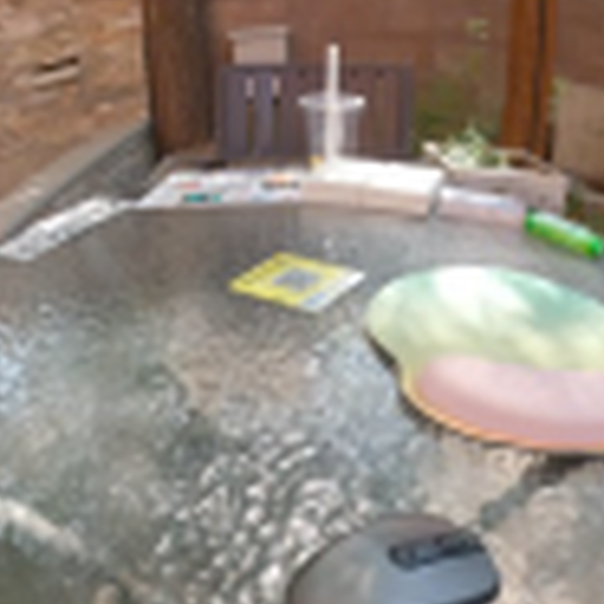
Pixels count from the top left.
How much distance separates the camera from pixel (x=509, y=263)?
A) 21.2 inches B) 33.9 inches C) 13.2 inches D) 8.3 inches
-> A
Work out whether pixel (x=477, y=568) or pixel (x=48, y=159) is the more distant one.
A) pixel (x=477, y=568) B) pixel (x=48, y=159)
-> B
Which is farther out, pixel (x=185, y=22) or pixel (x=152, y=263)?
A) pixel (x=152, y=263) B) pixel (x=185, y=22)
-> B
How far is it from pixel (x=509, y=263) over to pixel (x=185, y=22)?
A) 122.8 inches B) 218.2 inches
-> A
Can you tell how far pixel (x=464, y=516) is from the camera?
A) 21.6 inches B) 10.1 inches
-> B
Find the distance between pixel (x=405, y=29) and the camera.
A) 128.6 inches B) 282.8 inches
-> A
